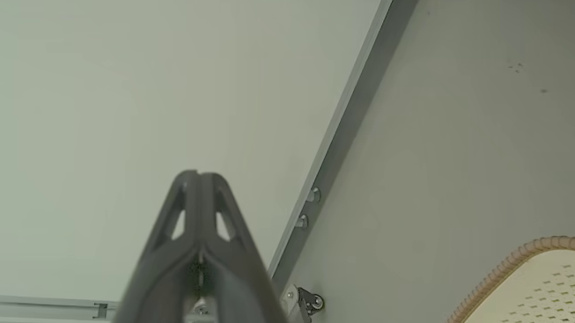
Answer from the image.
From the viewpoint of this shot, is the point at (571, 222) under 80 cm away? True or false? True.
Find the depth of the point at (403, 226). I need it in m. 0.799 m.
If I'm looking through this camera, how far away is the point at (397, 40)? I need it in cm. 86.0 cm.
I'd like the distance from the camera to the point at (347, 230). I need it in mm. 948 mm.
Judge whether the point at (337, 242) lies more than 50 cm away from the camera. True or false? True.
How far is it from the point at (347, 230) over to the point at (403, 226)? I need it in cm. 16.9 cm.
